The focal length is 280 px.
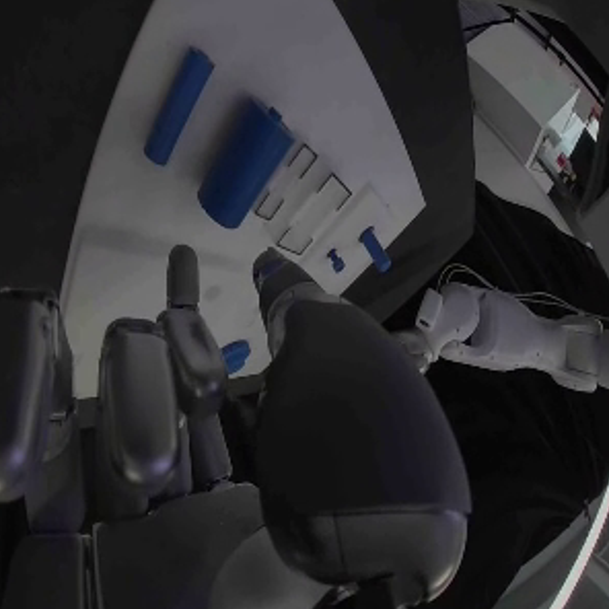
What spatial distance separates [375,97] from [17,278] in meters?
0.28

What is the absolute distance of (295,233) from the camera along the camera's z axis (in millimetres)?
232

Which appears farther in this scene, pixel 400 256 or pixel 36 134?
pixel 400 256

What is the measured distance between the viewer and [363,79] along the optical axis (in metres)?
0.18

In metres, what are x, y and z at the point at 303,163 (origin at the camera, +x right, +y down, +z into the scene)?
(0.002, -0.079, 0.190)

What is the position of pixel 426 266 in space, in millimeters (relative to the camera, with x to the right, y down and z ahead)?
(291, -72, 640)

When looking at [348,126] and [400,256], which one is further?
[400,256]

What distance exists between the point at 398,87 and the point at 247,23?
5.57 inches

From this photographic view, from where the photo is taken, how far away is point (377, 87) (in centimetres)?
19.3

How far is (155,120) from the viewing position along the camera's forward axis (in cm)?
11.8

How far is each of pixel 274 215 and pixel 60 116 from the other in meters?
0.15

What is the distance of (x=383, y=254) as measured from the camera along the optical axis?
31.0 cm

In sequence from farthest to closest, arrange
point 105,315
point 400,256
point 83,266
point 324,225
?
1. point 400,256
2. point 324,225
3. point 105,315
4. point 83,266

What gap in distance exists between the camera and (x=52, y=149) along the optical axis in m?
0.09

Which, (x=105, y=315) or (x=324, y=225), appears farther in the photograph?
(x=324, y=225)

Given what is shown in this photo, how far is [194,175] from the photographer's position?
157 millimetres

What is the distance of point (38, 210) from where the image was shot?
0.333 feet

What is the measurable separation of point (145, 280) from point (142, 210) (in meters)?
0.05

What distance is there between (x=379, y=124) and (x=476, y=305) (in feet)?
1.25

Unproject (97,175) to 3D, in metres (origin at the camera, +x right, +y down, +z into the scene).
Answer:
(-0.105, -0.058, 0.114)

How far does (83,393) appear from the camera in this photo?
0.23 metres

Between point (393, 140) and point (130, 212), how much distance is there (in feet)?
0.76

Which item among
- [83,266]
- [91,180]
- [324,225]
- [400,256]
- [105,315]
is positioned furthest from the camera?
[400,256]
